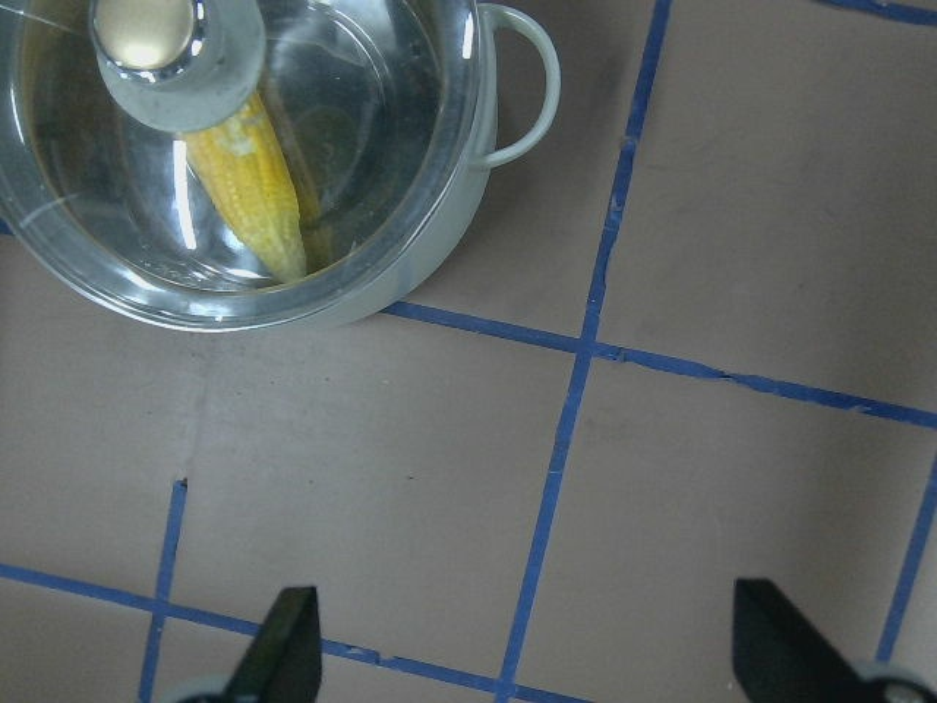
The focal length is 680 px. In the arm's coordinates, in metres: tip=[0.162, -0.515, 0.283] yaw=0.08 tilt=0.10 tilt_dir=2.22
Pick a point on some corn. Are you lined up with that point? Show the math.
Corn: at (236, 157)
Going straight down, the gripper lands at: (515, 428)
Error right in the picture ≈ -0.139 m
Error up in the picture ≈ 0.155 m
Picture right, in the arm's axes = (cos(yaw), sin(yaw)) = (cos(0.08), sin(0.08)) = (0.997, 0.080)
Picture up, in the arm's axes = (-sin(yaw), cos(yaw)) = (-0.080, 0.997)
Move = error right × picture right + error up × picture up = -0.139 × (0.997, 0.080) + 0.155 × (-0.080, 0.997) = (-0.151, 0.143) m
Goal = tip + move = (0.162, -0.515) + (-0.151, 0.143) = (0.011, -0.372) m
Length of the move = √((-0.151)² + 0.143²) = 0.208 m
Lined up (within 0.02 m)? 0.208 ≥ 0.02, so no
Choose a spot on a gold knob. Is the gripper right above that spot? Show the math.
Gold knob: at (144, 35)
Going straight down, the gripper lands at: (515, 428)
Error right in the picture ≈ -0.130 m
Error up in the picture ≈ 0.171 m
Picture right, in the arm's axes = (cos(yaw), sin(yaw)) = (cos(0.08), sin(0.08)) = (0.997, 0.080)
Picture up, in the arm's axes = (-sin(yaw), cos(yaw)) = (-0.080, 0.997)
Move = error right × picture right + error up × picture up = -0.130 × (0.997, 0.080) + 0.171 × (-0.080, 0.997) = (-0.143, 0.160) m
Goal = tip + move = (0.162, -0.515) + (-0.143, 0.160) = (0.019, -0.355) m
Length of the move = √((-0.143)² + 0.160²) = 0.215 m
Lined up (within 0.02 m)? 0.215 ≥ 0.02, so no
